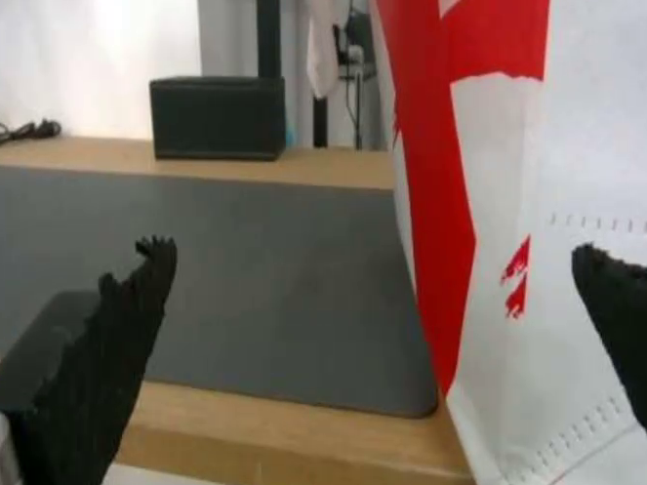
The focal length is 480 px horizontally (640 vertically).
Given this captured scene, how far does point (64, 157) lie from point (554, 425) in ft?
2.699

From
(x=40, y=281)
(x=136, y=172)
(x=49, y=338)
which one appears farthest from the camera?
(x=136, y=172)

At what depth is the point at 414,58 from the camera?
0.171m

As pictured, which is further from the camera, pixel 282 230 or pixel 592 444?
pixel 282 230

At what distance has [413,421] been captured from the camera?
23.5cm

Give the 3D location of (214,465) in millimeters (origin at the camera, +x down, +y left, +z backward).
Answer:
(81, 53, -229)

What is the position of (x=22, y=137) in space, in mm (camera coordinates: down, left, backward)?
(-153, 582, -927)

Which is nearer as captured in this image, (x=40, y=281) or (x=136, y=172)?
(x=40, y=281)

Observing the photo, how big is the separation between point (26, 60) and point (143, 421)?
95.6 cm

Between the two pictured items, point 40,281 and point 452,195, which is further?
point 40,281

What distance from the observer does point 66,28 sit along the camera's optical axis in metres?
0.937

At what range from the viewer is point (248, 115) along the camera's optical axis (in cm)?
74.8

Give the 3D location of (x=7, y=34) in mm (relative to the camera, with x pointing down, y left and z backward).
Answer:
(-314, 637, -966)

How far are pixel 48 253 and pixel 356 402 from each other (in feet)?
1.086

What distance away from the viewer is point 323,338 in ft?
0.998

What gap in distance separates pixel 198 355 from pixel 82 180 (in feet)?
1.525

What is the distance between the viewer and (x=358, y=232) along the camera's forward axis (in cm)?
46.8

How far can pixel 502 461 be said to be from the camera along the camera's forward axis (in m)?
0.177

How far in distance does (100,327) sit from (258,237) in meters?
0.367

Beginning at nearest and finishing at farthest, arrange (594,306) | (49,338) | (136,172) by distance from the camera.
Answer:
(49,338) < (594,306) < (136,172)

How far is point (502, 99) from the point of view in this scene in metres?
0.155

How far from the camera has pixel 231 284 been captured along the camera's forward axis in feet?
1.228

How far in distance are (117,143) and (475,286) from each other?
34.18 inches
